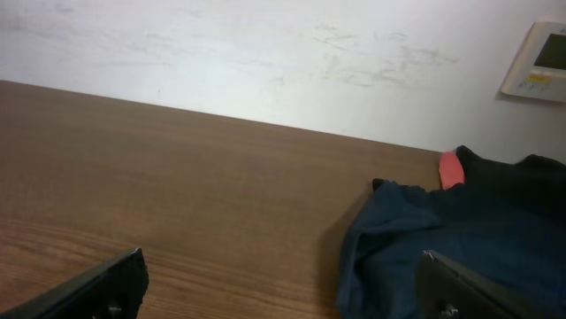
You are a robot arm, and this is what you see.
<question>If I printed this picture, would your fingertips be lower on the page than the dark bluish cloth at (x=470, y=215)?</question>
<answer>yes</answer>
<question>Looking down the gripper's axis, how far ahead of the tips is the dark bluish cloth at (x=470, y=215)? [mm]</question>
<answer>~254 millimetres</answer>
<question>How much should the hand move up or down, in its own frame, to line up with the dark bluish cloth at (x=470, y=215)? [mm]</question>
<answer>163 millimetres down</answer>
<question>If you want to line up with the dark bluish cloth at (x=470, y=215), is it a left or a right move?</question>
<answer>right</answer>
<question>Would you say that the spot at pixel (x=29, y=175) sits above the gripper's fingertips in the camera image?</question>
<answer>yes</answer>
